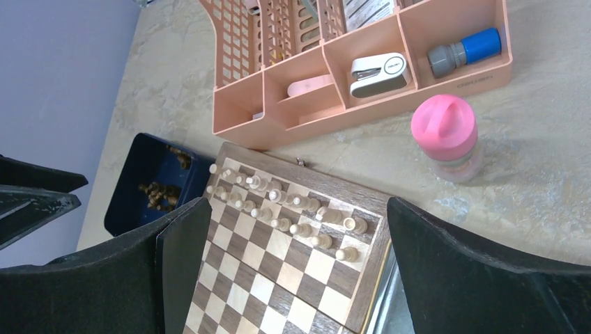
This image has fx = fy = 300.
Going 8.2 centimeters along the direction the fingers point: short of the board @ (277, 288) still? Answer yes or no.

no

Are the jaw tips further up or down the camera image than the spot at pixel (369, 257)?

up

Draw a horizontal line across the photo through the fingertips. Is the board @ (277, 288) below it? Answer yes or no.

yes

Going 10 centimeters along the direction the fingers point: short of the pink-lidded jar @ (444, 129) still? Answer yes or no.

no

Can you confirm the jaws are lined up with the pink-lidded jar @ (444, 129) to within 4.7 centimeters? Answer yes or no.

no

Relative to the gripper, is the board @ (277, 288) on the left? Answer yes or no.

yes

